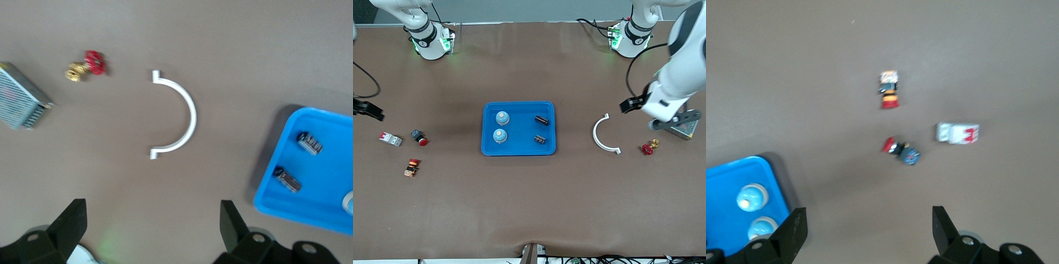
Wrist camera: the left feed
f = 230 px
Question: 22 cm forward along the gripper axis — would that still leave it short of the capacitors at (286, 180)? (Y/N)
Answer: Y

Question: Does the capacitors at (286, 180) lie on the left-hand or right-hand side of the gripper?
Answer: right

